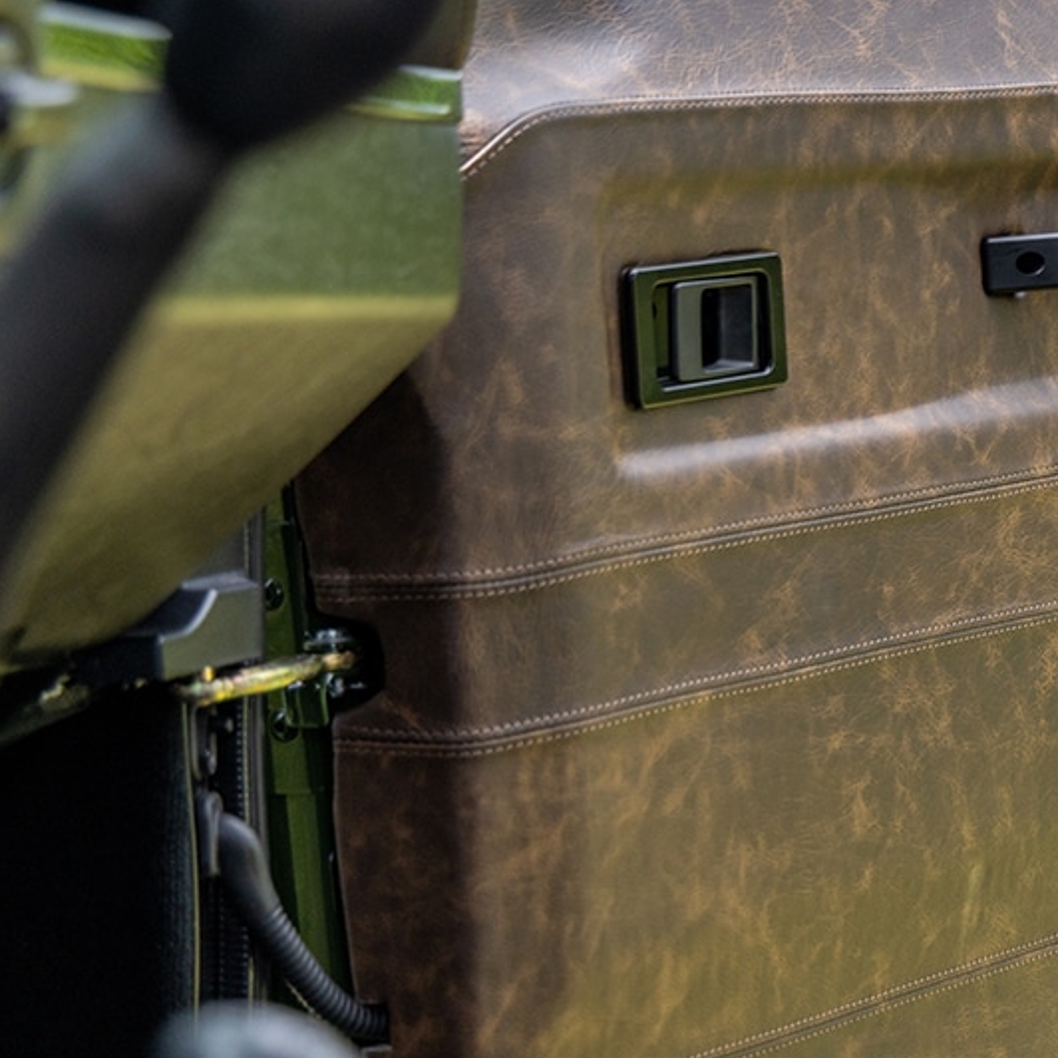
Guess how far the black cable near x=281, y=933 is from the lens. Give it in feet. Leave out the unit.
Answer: 7.6
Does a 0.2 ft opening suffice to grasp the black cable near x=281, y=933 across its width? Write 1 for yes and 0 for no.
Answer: 1
